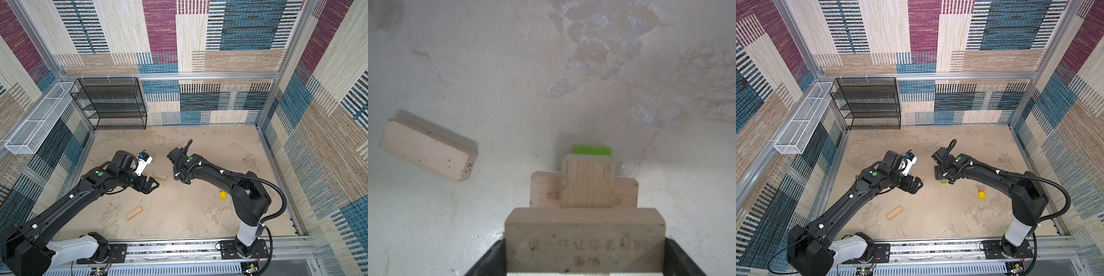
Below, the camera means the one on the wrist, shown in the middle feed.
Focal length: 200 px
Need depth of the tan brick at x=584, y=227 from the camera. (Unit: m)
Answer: 0.089 meters
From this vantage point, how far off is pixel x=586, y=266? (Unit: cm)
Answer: 9.0 centimeters
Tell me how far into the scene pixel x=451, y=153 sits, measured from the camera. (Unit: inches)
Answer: 7.2 inches
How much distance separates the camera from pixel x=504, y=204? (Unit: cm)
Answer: 19.1 centimeters
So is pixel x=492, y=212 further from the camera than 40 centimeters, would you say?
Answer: no
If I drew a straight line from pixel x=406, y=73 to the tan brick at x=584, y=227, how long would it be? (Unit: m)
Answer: 0.208 meters
